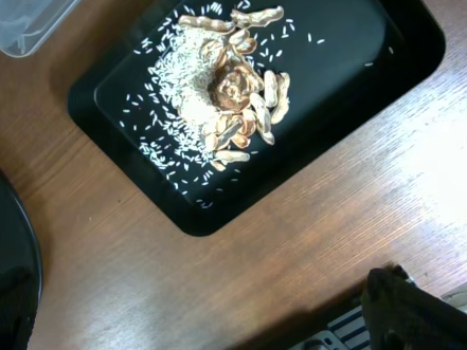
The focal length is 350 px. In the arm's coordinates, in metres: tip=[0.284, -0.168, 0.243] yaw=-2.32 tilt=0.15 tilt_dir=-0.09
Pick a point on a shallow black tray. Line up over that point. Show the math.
Shallow black tray: pixel (360, 10)
Going straight down, the gripper lands at: (222, 117)
Offset right in the picture ≈ 0.114 m
Offset up in the picture ≈ 0.094 m
Picture right, in the arm's axes = (cos(yaw), sin(yaw)) = (cos(-2.32), sin(-2.32)) = (-0.681, -0.732)
Picture up, in the arm's axes = (-sin(yaw), cos(yaw)) = (0.732, -0.681)
Move = offset right * picture right + offset up * picture up = 0.114 * (-0.681, -0.732) + 0.094 * (0.732, -0.681) = (-0.009, -0.147) m
New position = tip + move = (0.284, -0.168) + (-0.009, -0.147) = (0.275, -0.315) m
Length of the move = sqrt((-0.009)^2 + (-0.147)^2) = 0.147 m
Lined up to begin with (within 0.02 m)? 0.147 >= 0.02, so no
